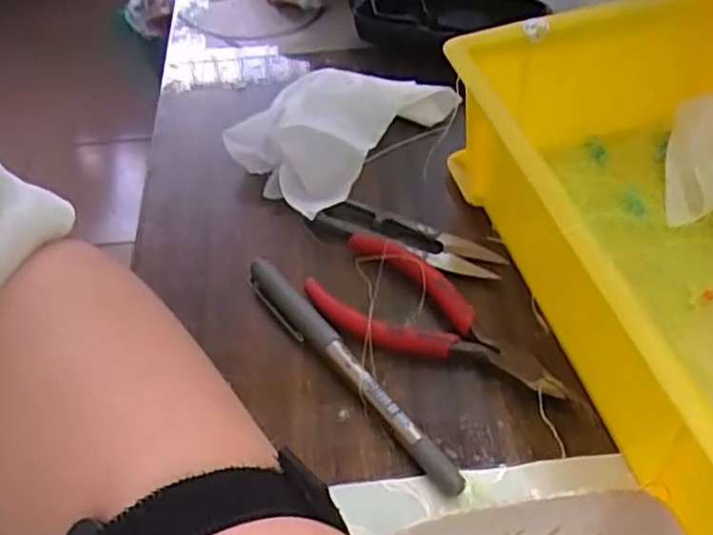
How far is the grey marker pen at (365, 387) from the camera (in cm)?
29.6
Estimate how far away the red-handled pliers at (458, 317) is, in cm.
30.6
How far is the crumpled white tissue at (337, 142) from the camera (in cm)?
38.0
